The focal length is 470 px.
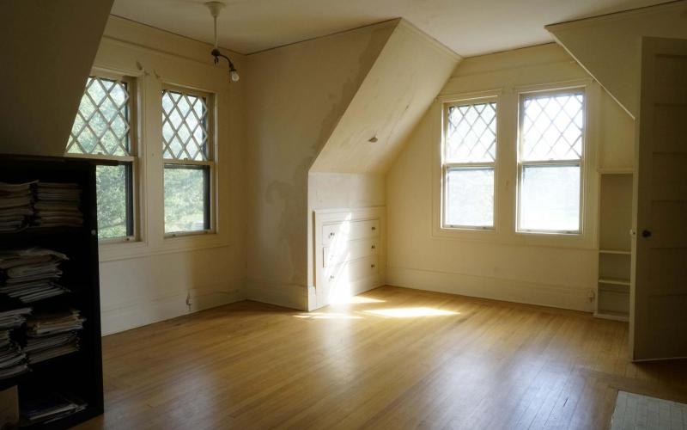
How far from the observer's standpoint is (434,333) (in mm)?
3836

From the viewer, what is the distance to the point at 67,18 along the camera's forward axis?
2213 mm

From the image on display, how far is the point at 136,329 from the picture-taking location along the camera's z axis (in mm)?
3918

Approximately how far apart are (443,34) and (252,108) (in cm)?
204

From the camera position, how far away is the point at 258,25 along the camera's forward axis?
12.9 feet

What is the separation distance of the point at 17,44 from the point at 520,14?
341cm

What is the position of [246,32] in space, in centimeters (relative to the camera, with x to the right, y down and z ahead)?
(-86, -161, 412)

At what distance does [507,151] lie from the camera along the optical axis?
478 cm

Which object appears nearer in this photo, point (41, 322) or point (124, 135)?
point (41, 322)

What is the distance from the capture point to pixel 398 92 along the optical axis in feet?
14.8

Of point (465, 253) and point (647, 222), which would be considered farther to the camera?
point (465, 253)

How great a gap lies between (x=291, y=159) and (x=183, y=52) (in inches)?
54.3

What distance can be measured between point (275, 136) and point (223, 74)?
2.60ft

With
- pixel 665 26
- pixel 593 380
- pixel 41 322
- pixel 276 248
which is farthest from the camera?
pixel 276 248

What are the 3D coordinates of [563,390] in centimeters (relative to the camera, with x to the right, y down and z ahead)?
(131, 104, 277)

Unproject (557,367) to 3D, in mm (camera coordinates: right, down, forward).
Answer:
(1433, 1019, 3121)

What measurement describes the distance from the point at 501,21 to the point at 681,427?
311 centimetres

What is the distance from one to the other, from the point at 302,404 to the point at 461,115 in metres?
3.67

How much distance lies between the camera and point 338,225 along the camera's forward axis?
4.91 metres

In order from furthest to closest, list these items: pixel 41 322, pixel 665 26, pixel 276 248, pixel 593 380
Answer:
pixel 276 248
pixel 665 26
pixel 593 380
pixel 41 322

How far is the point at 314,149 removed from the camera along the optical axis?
14.5ft

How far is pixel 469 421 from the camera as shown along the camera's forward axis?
2.41 m

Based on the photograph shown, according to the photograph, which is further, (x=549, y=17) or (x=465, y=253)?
(x=465, y=253)
